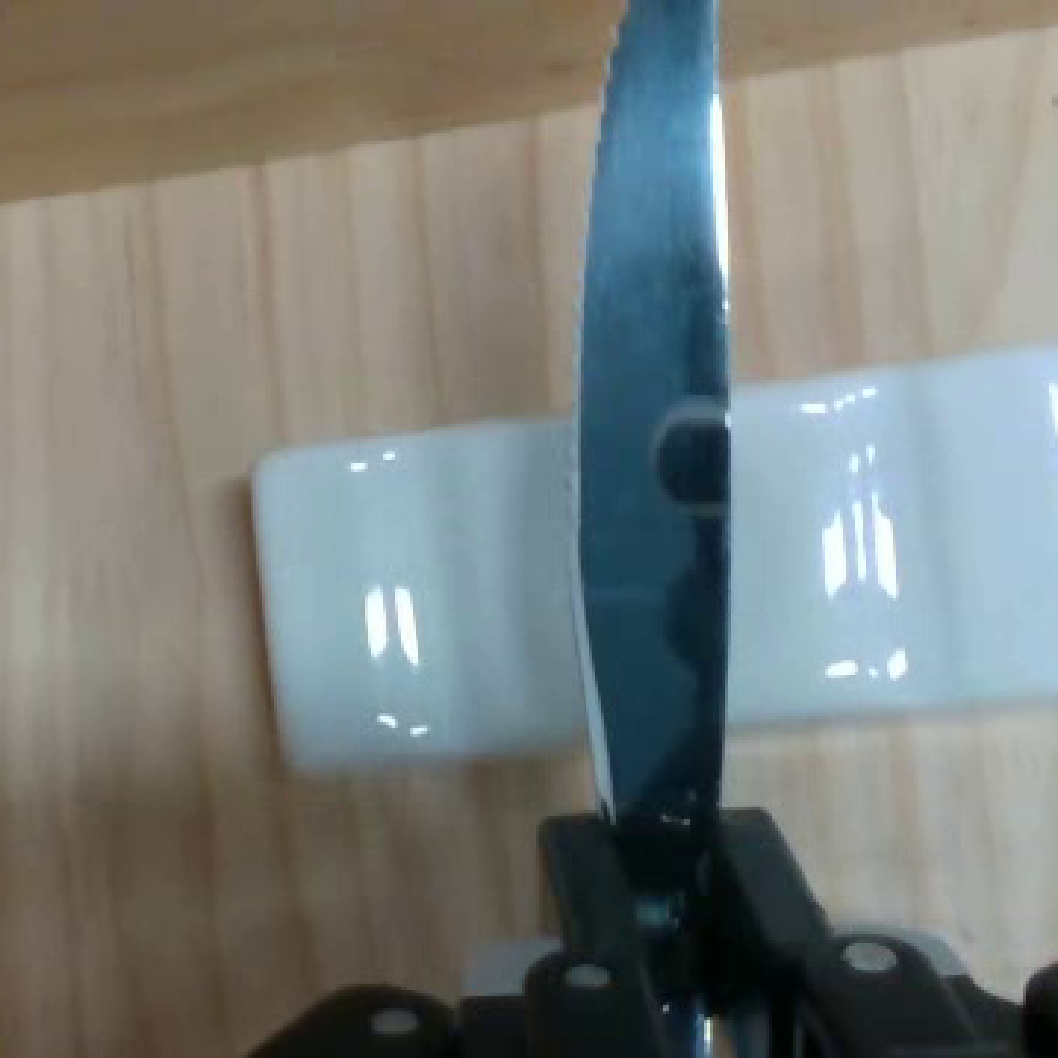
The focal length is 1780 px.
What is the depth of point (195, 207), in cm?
25.9
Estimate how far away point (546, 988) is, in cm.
14.6
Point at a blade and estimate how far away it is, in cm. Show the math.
Position in the image: (655, 316)
Edges: (579, 412), (726, 412)
Size in the image = 726 - 579 = 147 px
Physical size ~ 1.4 cm
Depth = focal length * physical size / size in the image = 1780 * 1.4 / 147 = 17.0 cm
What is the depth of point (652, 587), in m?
0.182
